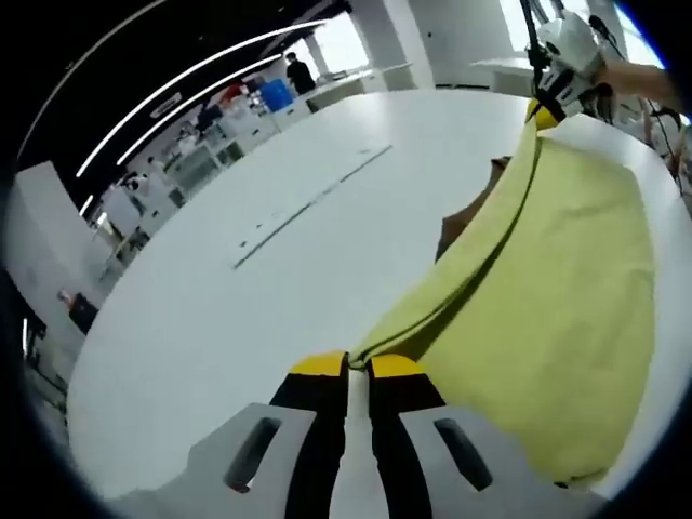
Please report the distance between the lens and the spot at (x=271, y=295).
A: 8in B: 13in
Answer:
A
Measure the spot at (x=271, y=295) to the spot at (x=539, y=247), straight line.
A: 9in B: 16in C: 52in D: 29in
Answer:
A
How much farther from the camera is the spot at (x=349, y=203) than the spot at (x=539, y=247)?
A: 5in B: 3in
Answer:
A
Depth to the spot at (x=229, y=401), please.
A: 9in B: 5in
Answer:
B
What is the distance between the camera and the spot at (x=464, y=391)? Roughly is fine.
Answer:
4in
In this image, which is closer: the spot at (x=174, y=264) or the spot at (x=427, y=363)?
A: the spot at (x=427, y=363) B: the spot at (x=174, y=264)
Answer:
A
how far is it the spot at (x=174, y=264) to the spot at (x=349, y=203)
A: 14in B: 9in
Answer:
A
